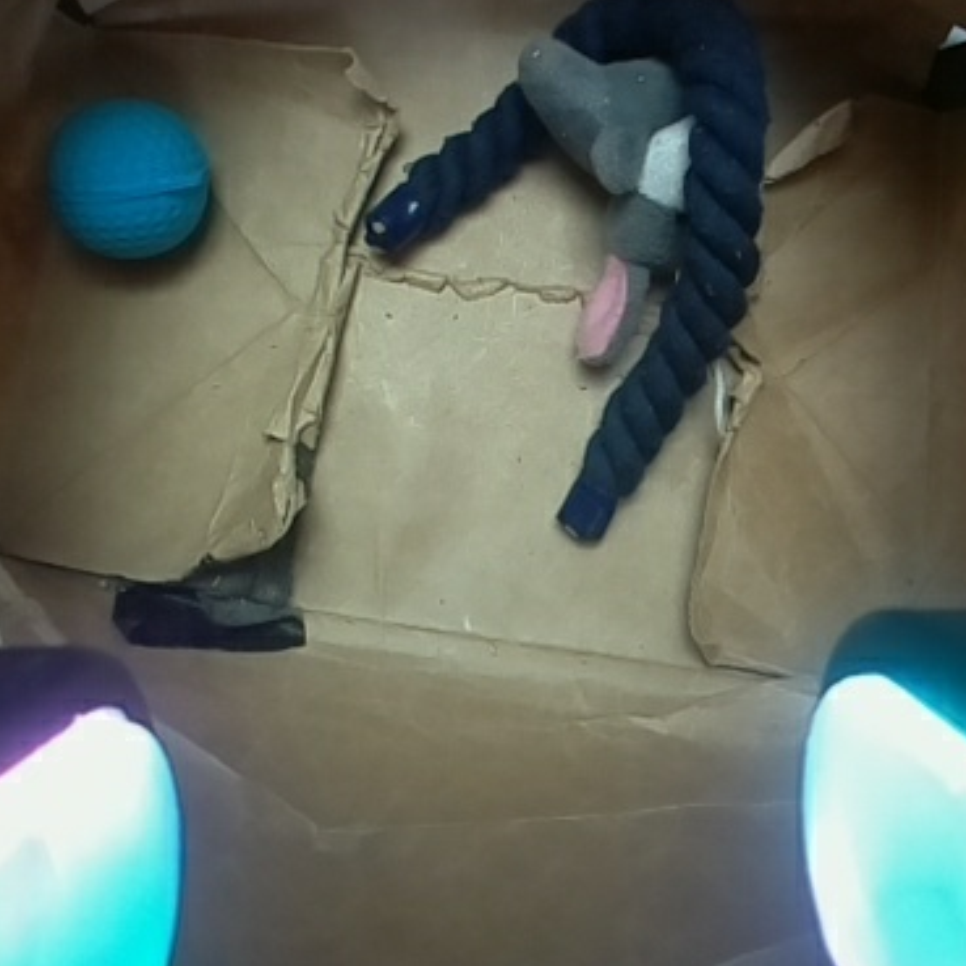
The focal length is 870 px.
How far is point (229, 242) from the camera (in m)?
0.238
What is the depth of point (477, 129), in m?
0.225
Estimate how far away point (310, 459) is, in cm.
22.8
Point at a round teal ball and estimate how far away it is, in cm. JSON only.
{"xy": [129, 176], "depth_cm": 20.7}
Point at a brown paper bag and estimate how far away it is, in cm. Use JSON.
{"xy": [509, 540], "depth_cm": 22.6}
